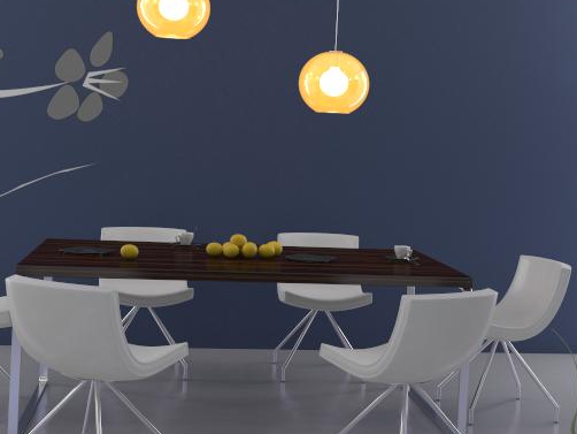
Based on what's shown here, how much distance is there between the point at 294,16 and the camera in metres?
6.59

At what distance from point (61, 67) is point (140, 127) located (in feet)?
2.02

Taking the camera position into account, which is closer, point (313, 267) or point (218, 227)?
point (313, 267)

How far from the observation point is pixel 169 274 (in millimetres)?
4553

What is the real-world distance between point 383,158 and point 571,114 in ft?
4.43

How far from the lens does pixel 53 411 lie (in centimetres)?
414

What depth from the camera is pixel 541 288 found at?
5425mm

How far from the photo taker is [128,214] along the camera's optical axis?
658 centimetres

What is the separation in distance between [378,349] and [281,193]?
2316 millimetres

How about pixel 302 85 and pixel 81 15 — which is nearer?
pixel 302 85

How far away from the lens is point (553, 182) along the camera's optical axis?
6.89 metres

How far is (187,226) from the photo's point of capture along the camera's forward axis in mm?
6628

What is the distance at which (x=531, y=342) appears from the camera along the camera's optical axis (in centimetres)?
696

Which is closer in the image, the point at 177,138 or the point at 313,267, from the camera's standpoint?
the point at 313,267

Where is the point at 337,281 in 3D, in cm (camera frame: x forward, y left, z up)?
(464, -22, -29)

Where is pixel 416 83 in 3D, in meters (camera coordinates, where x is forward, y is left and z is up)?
(6.72, -0.85, 0.89)

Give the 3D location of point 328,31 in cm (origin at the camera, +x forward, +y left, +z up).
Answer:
(663, -26, 121)

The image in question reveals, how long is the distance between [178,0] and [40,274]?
4.69ft

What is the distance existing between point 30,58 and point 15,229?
3.54 feet

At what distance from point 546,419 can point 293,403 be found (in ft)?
4.32

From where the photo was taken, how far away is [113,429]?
4.84 metres
